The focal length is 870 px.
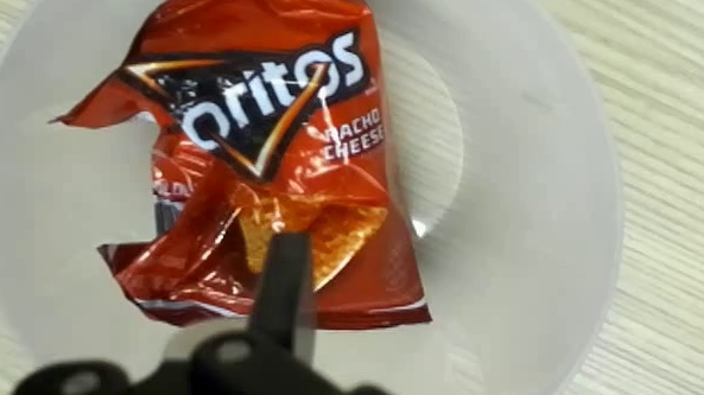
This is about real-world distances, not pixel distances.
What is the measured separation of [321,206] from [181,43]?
0.073 meters

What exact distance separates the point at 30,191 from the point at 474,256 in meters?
0.166

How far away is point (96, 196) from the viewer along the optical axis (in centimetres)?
31.6

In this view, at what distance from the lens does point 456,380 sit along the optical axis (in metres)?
0.325

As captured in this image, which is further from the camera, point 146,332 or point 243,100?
point 146,332

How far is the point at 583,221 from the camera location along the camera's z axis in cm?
28.5

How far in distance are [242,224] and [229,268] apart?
0.053ft

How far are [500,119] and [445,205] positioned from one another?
4.7 cm

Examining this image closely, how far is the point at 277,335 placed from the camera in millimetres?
122

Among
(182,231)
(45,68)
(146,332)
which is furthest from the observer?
(146,332)

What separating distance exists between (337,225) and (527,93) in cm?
8.0

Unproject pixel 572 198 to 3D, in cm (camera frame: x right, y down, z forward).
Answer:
(7.5, 0.0, 29.1)

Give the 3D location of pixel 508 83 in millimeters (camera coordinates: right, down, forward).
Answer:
(55, -40, 300)

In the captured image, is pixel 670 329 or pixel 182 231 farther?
pixel 670 329

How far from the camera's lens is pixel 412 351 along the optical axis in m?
0.342

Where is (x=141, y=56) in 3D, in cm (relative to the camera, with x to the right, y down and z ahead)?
(-6.5, -4.4, 27.1)

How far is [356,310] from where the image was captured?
0.321 m

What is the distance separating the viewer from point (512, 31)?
0.263 metres

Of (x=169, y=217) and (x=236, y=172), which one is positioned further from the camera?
(x=169, y=217)

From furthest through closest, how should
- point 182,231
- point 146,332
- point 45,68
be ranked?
point 146,332, point 182,231, point 45,68

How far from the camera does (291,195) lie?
0.299 m

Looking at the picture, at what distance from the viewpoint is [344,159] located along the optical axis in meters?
0.289
